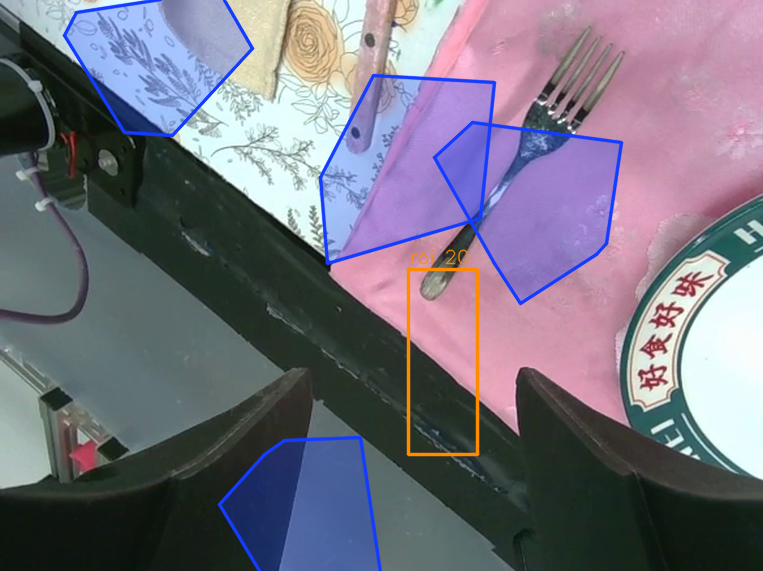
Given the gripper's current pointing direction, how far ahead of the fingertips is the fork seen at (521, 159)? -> Roughly 126 mm
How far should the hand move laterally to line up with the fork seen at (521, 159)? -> Right by 49 mm
